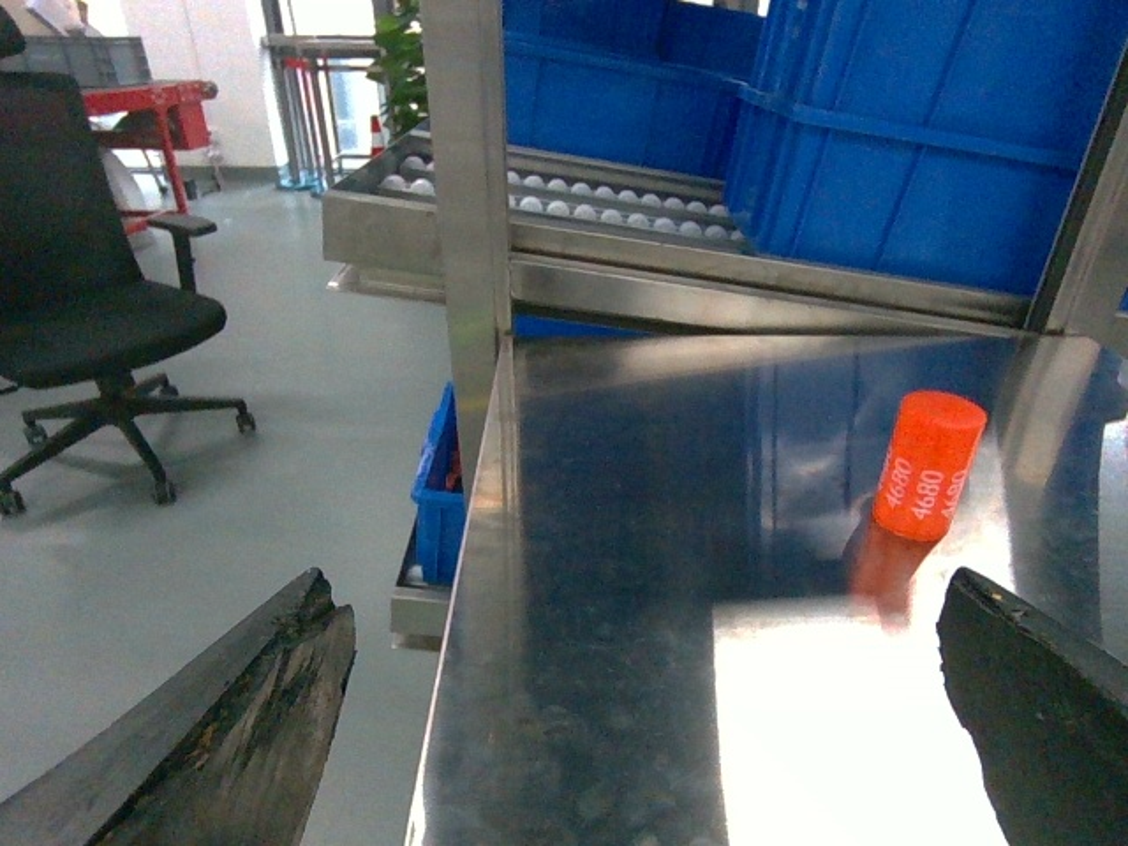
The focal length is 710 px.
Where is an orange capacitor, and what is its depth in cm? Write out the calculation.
Pixel: (938, 430)
Opposite edges: (902, 536), (950, 394)
Size in pixels = sqrt((950 - 902)**2 + (536 - 394)**2) = 150 px
Actual size ~ 9.1 cm
Distance = focal length * actual size / size in pixels = 710 * 9.1 / 150 = 43.1 cm
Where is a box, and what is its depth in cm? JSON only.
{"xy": [441, 524], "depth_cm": 96.7}
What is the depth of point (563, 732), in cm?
30.8
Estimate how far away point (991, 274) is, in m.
0.799
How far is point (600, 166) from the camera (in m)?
1.131
